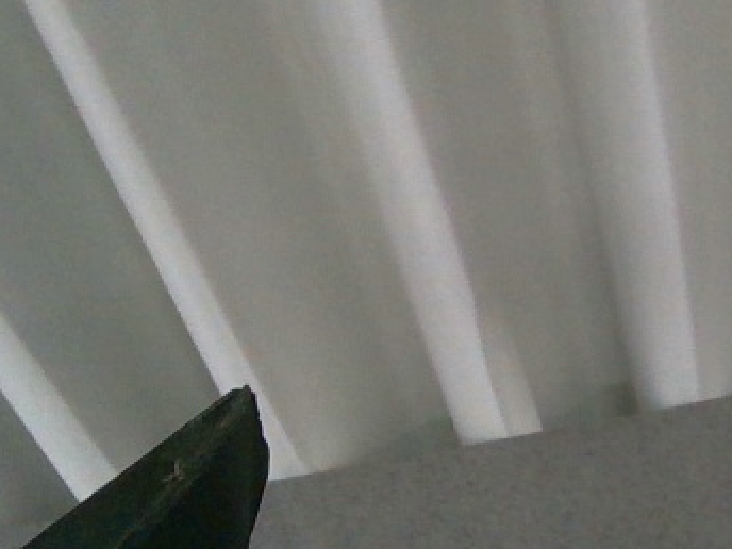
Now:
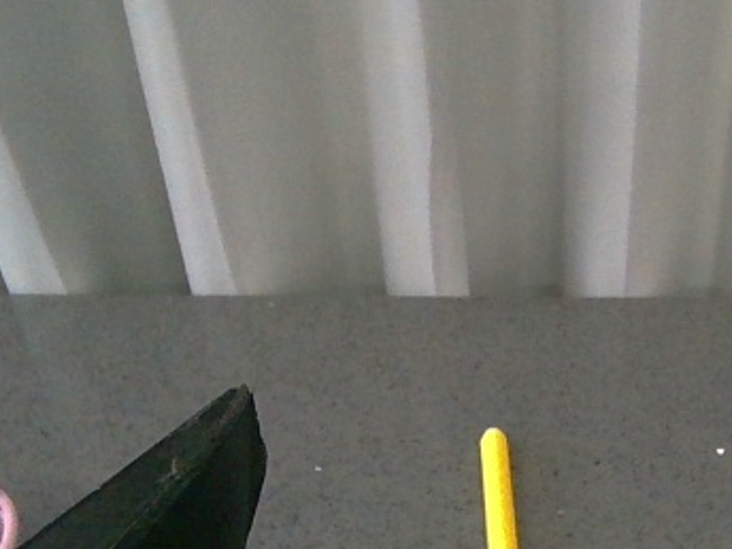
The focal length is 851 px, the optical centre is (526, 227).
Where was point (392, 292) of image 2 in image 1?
[464, 441]
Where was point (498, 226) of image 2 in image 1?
[557, 353]
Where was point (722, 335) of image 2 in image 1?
out of view
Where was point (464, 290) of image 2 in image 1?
[537, 424]
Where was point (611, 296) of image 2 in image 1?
[688, 403]
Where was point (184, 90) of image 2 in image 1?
[213, 300]
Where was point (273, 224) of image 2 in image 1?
[329, 397]
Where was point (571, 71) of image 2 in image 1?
[601, 194]
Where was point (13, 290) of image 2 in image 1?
hidden
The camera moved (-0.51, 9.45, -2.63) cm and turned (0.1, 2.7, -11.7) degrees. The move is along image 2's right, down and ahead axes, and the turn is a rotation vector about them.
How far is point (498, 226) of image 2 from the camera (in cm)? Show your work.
In image 1: (557, 353)
Lens distortion: small
Corrected for the turn = (557, 353) rotated by (-0.1, -2.7, 11.7) degrees = (491, 354)
Parallax in y = 354 - 226 = 128 px
Pixels from centre = 354 - 227 = 127 px
Depth = (focal length · move down - pixels from centre · move ahead) / parallax = (851 · 9.45 - 127 · (-2.63)) / 128 = (8041.95 - (-334.01)) / 128 = 8375.96 / 128 = 65.4 cm
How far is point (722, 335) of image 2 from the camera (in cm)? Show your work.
In image 1: out of view, so can't triangulate
Estimated depth ≈ 60.2 cm
